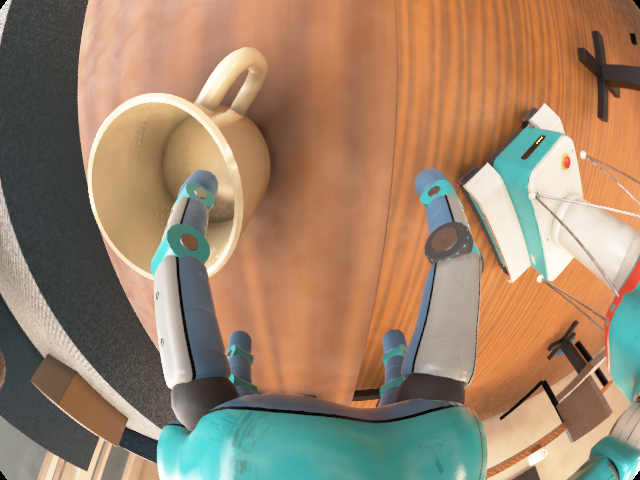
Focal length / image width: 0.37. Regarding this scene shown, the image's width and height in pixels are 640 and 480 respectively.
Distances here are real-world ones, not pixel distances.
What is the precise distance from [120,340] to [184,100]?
0.68 meters

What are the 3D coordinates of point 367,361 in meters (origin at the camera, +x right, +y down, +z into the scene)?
(0.225, 0.575, 1.009)

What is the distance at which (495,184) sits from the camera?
0.50 m

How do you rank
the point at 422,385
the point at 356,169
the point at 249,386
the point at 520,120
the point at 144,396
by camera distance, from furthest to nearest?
the point at 520,120 → the point at 144,396 → the point at 356,169 → the point at 249,386 → the point at 422,385

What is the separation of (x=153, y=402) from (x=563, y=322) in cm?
253.1

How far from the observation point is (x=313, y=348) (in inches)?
10.17

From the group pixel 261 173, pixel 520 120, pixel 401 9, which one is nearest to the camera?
pixel 261 173

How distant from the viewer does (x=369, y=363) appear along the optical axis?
1.02 metres

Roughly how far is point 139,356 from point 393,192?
89.1 centimetres

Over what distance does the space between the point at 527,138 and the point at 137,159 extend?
2.607ft

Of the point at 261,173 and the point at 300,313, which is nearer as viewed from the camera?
the point at 261,173

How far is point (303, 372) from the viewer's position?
28.4 centimetres

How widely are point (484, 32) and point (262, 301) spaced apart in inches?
35.67

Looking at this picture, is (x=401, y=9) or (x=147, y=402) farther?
(x=147, y=402)

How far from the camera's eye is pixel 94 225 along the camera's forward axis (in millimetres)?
378

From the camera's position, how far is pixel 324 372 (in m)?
0.28

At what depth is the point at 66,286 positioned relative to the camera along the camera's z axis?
0.929 feet

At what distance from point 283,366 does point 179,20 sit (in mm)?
382

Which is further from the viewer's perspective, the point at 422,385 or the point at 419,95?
the point at 419,95

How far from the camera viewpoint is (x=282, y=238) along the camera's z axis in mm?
192

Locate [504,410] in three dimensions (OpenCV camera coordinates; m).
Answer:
(2.582, 2.386, 1.987)

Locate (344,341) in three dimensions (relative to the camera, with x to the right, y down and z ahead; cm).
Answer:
(2.8, 11.6, 25.3)

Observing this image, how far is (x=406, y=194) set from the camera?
64.8cm
